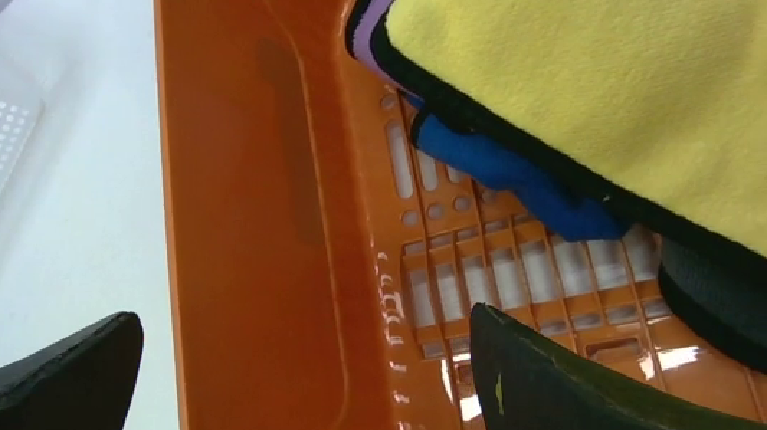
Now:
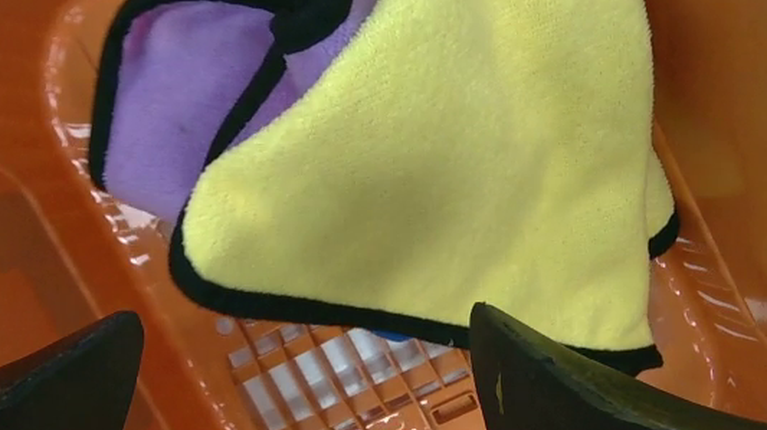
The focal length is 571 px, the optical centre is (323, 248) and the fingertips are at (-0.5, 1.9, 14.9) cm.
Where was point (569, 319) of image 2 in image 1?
[764, 224]
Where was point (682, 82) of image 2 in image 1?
out of view
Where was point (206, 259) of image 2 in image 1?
[398, 29]
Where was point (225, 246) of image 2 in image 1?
[415, 21]
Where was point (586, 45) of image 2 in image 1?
out of view
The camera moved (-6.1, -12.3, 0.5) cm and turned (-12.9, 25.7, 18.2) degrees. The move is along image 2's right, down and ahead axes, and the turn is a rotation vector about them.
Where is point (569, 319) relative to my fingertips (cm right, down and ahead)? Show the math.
In image 1: (764, 224)
Lens distortion: small
Without the rotation = (764, 224) rotated by (12.9, -25.7, -18.2) degrees = (417, 27)
Parallax in y = 27 - 319 = -292 px
Pixels from centre = 27 - 248 = -221 px
Depth = (focal length * move down - pixels from centre * move ahead) / parallax = (571 * (-12.3) - (-221) * 0.5) / (-292) = (-7023.3 - (-110.5)) / (-292) = -6912.8 / (-292) = 23.7 cm
Right of the camera = (x - centre x) * depth / focal length = (569 - 323) * 23.7 / 571 = 10.2 cm
Down from the camera = (y - centre y) * depth / focal length = (319 - 248) * 23.7 / 571 = 2.9 cm
Offset = (right, down, depth) - fingertips = (10.2, 2.9, 23.7) - (-0.5, 1.9, 14.9) = (10.7, 1.0, 8.8) cm
Would the fingertips close on that exact spot? no
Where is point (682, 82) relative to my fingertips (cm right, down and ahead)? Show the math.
In image 1: out of view, so can't triangulate
Estimated depth: about 19.9 cm
Right of the camera: about 12.7 cm
Down from the camera: about -5.9 cm
Offset = (right, down, depth) - fingertips = (12.7, -5.9, 19.9) - (-0.5, 1.9, 14.9) = (13.2, -7.8, 5.0) cm
Would the fingertips close on that exact spot? no
